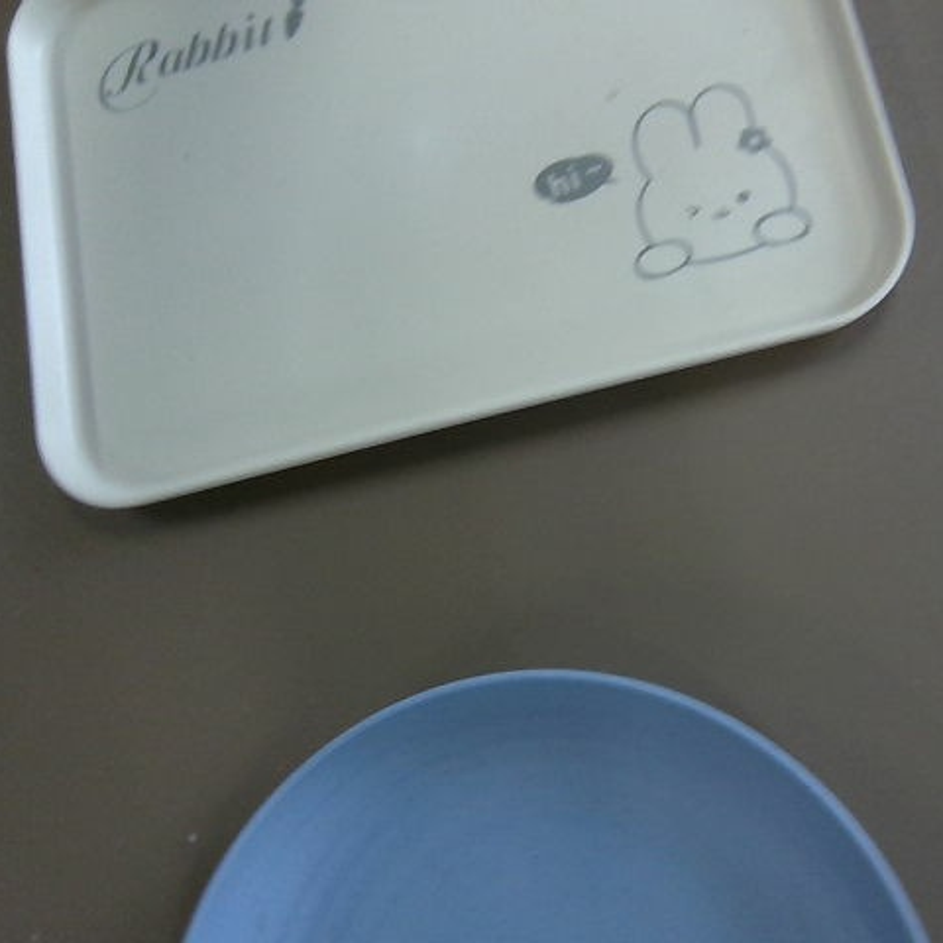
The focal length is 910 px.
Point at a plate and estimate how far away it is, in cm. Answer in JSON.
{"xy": [331, 226], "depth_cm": 33.1}
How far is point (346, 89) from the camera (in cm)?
34.1
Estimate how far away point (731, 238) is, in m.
0.309
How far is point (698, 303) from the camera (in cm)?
30.7
